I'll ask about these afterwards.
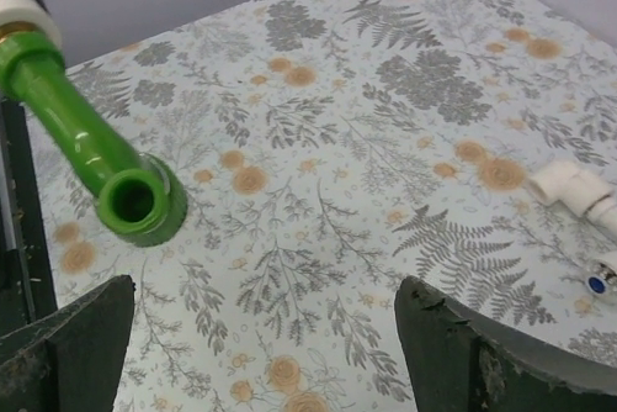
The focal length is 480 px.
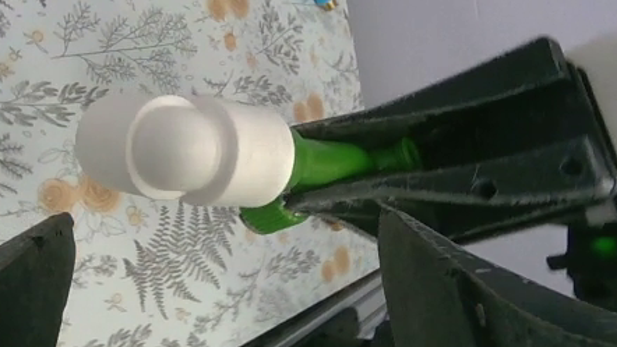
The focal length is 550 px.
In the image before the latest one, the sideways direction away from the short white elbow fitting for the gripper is left.
